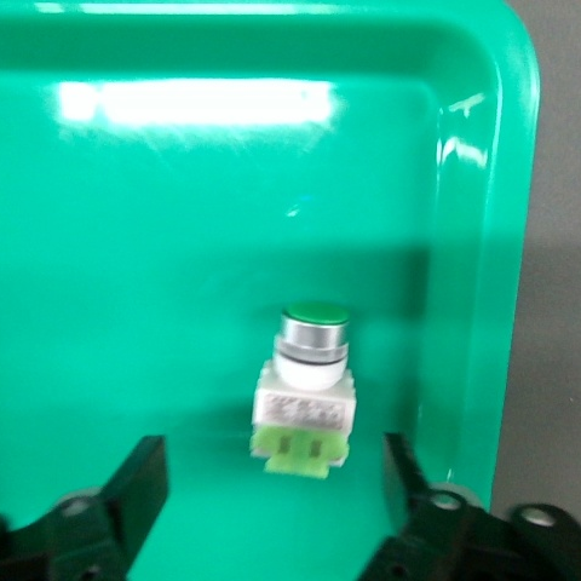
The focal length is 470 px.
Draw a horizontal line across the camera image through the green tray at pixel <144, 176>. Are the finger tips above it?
No.
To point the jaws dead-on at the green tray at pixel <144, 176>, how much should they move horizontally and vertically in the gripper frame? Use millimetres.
The gripper should go 52 mm to the left and 107 mm up.
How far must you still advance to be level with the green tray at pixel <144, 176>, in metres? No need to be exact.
Around 0.03 m forward.
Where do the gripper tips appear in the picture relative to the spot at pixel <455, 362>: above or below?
The gripper tips appear below the spot at pixel <455, 362> in the picture.
